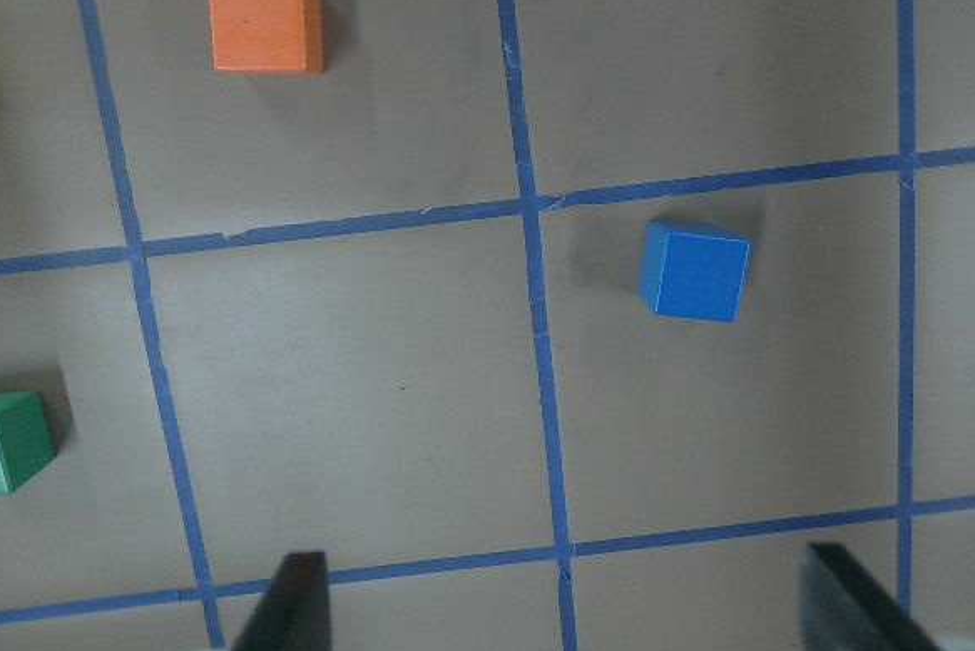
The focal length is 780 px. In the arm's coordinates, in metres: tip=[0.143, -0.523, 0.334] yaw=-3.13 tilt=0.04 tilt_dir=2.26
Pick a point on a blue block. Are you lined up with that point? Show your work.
Blue block: pixel (693, 268)
Spot straight below the gripper: (507, 298)
Error right in the image ≈ 0.105 m
Error up in the image ≈ 0.023 m
Image right, in the arm's axes = (cos(yaw), sin(yaw)) = (cos(-3.13), sin(-3.13)) = (-1.000, -0.012)
Image up, in the arm's axes = (-sin(yaw), cos(yaw)) = (0.012, -1.000)
Move = error right × image right + error up × image up = 0.105 × (-1.000, -0.012) + 0.023 × (0.012, -1.000) = (-0.105, -0.024) m
Target = tip + move = (0.143, -0.523) + (-0.105, -0.024) = (0.038, -0.547) m
Distance to move = √((-0.105)² + (-0.024)²) = 0.108 m
Lined up (within 0.02 m)? 0.108 ≥ 0.02, so no
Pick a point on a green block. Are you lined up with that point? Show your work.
Green block: pixel (5, 430)
Spot straight below the gripper: (507, 298)
Error right in the image ≈ -0.305 m
Error up in the image ≈ -0.068 m
Image right, in the arm's axes = (cos(yaw), sin(yaw)) = (cos(-3.13), sin(-3.13)) = (-1.000, -0.012)
Image up, in the arm's axes = (-sin(yaw), cos(yaw)) = (0.012, -1.000)
Move = error right × image right + error up × image up = -0.305 × (-1.000, -0.012) + (-0.068) × (0.012, -1.000) = (0.304, 0.072) m
Target = tip + move = (0.143, -0.523) + (0.304, 0.072) = (0.447, -0.451) m
Distance to move = √(0.304² + 0.072²) = 0.312 m
Lined up (within 0.02 m)? 0.312 ≥ 0.02, so no
